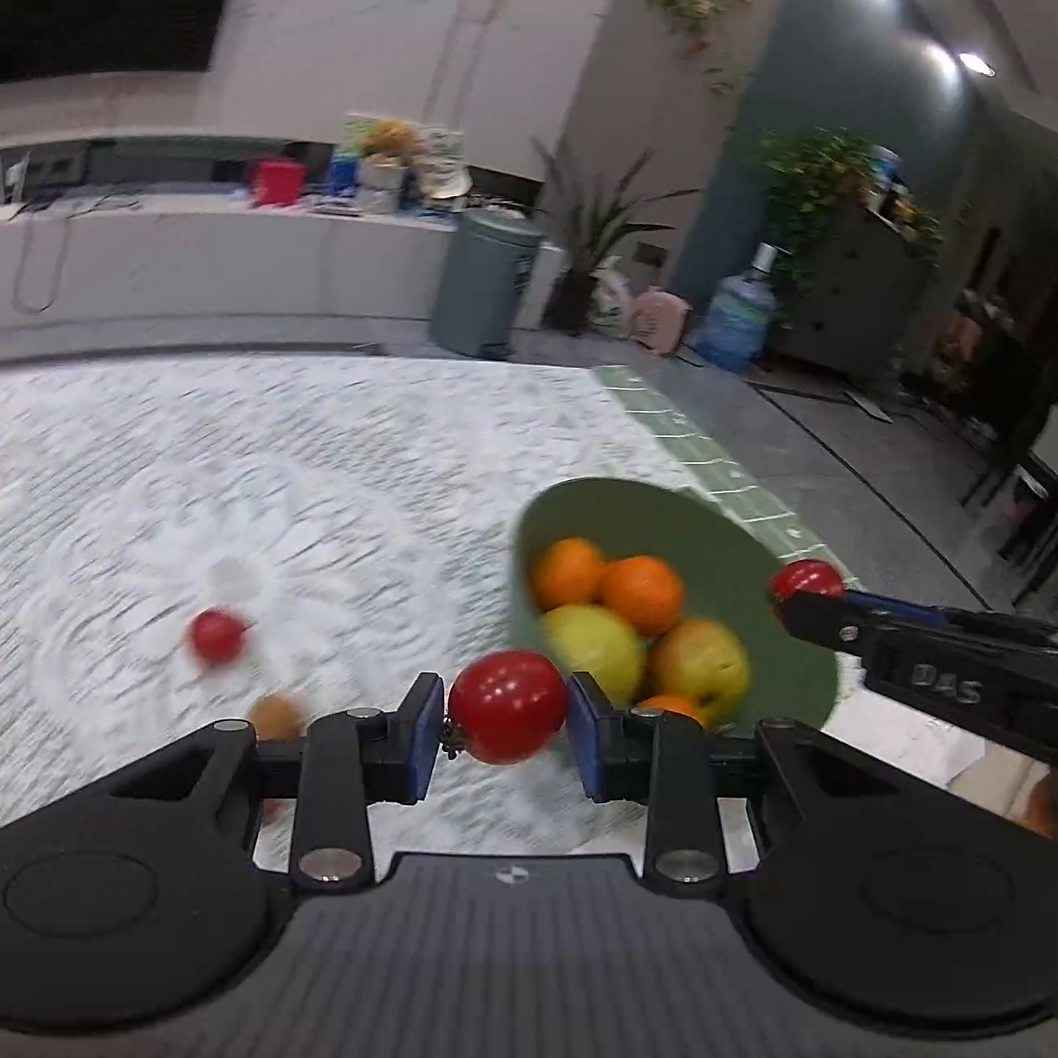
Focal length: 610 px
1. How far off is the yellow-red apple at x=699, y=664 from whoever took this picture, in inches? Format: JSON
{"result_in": 12.1}
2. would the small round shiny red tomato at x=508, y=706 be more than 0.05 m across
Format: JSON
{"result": false}
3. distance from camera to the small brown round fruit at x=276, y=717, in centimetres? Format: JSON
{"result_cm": 24.8}
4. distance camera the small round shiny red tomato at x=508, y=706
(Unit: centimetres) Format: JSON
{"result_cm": 13.8}
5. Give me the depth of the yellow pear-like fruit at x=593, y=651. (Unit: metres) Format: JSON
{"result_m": 0.285}
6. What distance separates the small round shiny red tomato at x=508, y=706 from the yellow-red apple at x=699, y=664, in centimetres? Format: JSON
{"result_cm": 19.8}
